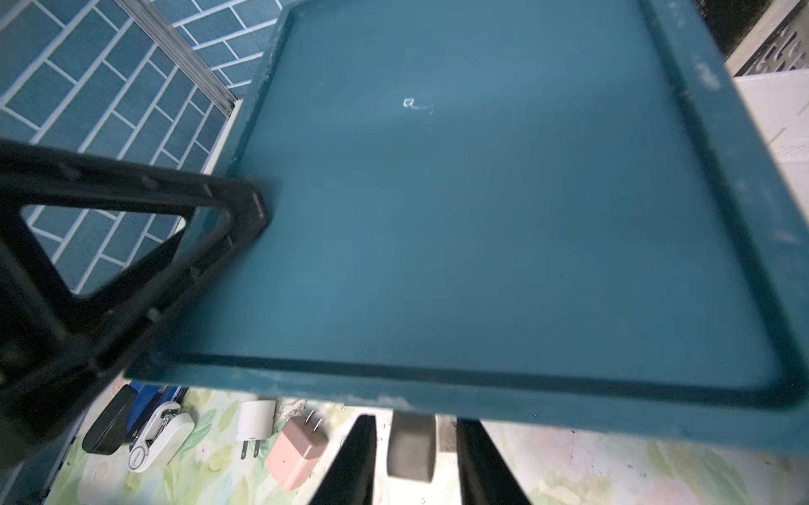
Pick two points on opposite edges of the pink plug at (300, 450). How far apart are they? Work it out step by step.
Physical size ≈ 4.3 cm
Opposite edges: (278, 437), (317, 460)
Size in pixels = √((317 - 278)² + (460 - 437)²) = 45 px
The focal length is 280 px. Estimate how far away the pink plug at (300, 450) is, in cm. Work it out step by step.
Distance = focal length × physical size / size in pixels = 280 × 4.3 / 45 = 26.8 cm
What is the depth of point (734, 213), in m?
0.06
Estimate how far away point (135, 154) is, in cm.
50.5
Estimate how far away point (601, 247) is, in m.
0.07
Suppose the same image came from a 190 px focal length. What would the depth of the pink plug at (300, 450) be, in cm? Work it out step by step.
Distance = focal length × physical size / size in pixels = 190 × 4.3 / 45 = 18.2 cm
